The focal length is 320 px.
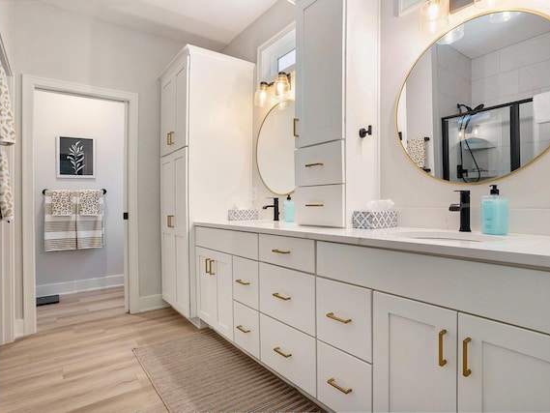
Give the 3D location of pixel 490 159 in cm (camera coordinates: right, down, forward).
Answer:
(94, -21, 141)

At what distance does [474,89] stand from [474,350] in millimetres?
1134

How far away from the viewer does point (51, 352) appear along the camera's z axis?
224 cm

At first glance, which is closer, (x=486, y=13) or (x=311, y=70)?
(x=486, y=13)

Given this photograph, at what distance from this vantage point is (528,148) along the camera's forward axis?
130 centimetres

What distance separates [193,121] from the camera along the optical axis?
259cm

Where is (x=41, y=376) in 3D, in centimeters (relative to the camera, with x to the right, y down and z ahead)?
(-141, 102, 192)

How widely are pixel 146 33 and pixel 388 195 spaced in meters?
2.80

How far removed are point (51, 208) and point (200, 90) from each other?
2379 mm

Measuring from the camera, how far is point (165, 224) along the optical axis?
299 centimetres

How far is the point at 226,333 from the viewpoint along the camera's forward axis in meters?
2.11

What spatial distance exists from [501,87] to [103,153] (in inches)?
160

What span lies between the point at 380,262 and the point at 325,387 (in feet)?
2.12

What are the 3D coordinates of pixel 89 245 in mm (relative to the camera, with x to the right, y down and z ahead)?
(-2229, 464, 3827)

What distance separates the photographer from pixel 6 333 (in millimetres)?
2356

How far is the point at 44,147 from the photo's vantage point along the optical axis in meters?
3.66

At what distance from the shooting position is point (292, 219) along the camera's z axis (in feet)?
7.55

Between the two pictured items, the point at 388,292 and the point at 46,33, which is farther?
the point at 46,33

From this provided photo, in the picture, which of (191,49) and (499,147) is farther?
(191,49)

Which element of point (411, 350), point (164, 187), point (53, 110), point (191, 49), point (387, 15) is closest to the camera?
point (411, 350)

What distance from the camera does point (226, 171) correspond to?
277 cm

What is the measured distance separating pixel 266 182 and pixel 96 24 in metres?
2.11

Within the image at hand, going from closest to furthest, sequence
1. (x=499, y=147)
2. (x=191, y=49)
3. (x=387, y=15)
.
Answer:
(x=499, y=147) < (x=387, y=15) < (x=191, y=49)
